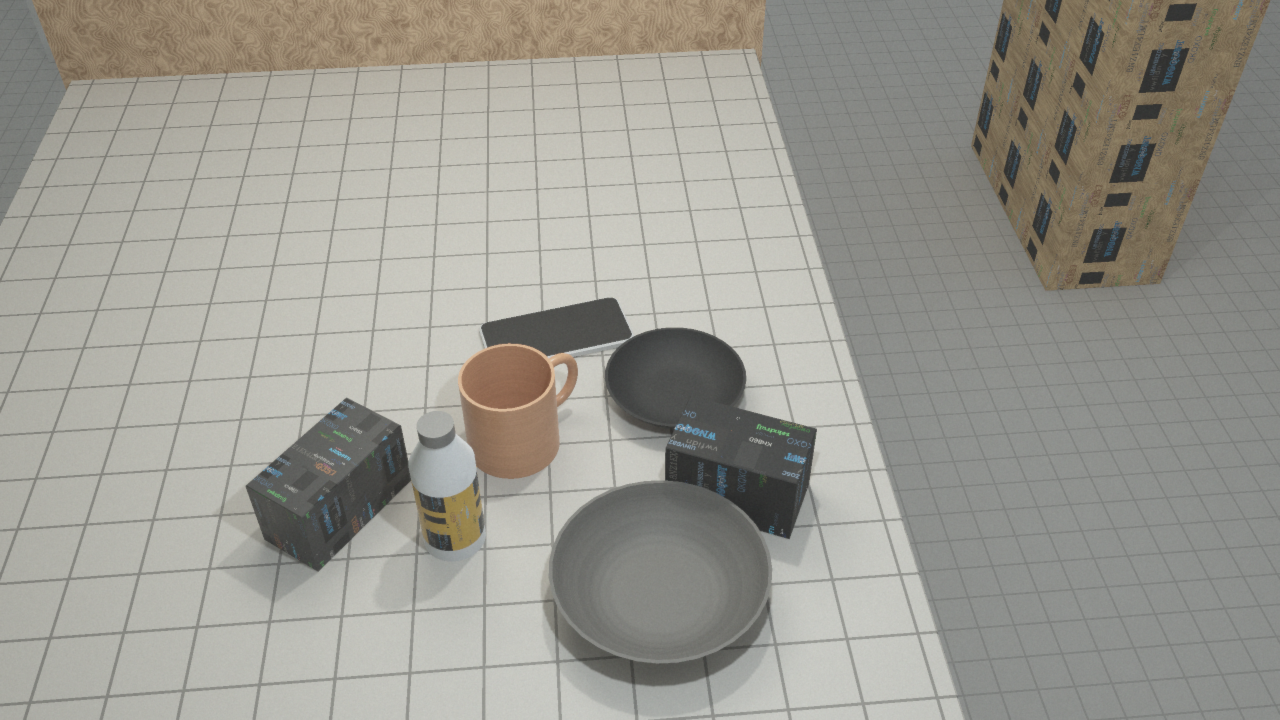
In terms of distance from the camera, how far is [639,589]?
1.016 metres

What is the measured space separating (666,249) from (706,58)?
16.99 inches

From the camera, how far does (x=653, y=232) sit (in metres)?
1.381

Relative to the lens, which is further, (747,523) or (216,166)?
(216,166)

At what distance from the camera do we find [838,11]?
3396 millimetres

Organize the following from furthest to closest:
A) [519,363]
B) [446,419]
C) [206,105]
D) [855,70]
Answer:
[855,70] > [206,105] > [519,363] > [446,419]

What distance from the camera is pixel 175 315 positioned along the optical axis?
1.278 metres

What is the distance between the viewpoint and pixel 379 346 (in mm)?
1242

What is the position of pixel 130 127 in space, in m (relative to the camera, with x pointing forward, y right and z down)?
(1.544, -0.659, -0.301)

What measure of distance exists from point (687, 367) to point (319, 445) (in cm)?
37.6

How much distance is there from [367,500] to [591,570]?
0.211 meters

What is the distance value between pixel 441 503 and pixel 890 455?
134.3 cm

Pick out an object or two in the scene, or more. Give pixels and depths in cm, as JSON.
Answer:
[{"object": "mug", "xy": [517, 429], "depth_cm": 106.7}]

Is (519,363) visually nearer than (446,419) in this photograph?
No

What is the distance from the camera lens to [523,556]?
41.21 inches

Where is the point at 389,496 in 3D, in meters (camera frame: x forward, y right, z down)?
(1.087, -0.228, 0.124)

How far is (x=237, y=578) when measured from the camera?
3.381 ft

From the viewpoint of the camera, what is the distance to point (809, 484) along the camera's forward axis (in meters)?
1.105
